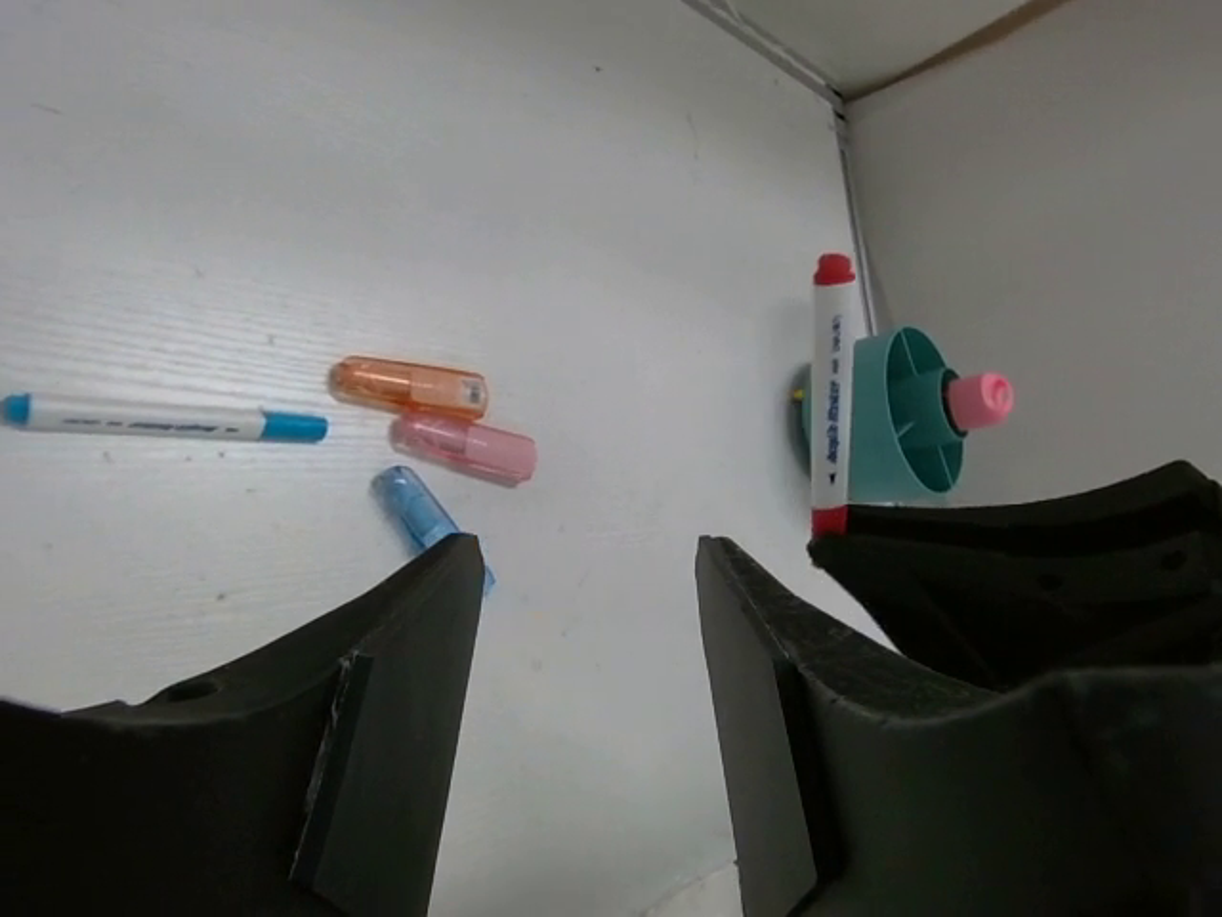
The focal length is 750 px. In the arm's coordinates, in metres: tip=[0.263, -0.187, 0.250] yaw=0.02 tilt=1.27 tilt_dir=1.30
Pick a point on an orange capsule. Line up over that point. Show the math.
Orange capsule: at (388, 383)
Where the gripper would land: (219, 616)
Error right in the picture ≈ 0.062 m
Error up in the picture ≈ 0.120 m
Picture right, in the arm's axes = (cos(yaw), sin(yaw)) = (cos(0.02), sin(0.02)) = (1.000, 0.020)
Picture up, in the arm's axes = (-sin(yaw), cos(yaw)) = (-0.020, 1.000)
Move = error right × picture right + error up × picture up = 0.062 × (1.000, 0.020) + 0.120 × (-0.020, 1.000) = (0.060, 0.121) m
Goal = tip + move = (0.263, -0.187) + (0.060, 0.121) = (0.323, -0.066) m
Length of the move = √(0.060² + 0.121²) = 0.135 m
Lined up before the move (within 0.02 m)? 0.135 ≥ 0.02, so no
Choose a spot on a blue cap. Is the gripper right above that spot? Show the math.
Blue cap: at (291, 428)
Where the gripper would land: (219, 616)
Error right in the picture ≈ 0.018 m
Error up in the picture ≈ 0.087 m
Picture right, in the arm's axes = (cos(yaw), sin(yaw)) = (cos(0.02), sin(0.02)) = (1.000, 0.020)
Picture up, in the arm's axes = (-sin(yaw), cos(yaw)) = (-0.020, 1.000)
Move = error right × picture right + error up × picture up = 0.018 × (1.000, 0.020) + 0.087 × (-0.020, 1.000) = (0.016, 0.087) m
Goal = tip + move = (0.263, -0.187) + (0.016, 0.087) = (0.279, -0.100) m
Length of the move = √(0.016² + 0.087²) = 0.088 m
Lined up (within 0.02 m)? 0.088 ≥ 0.02, so no
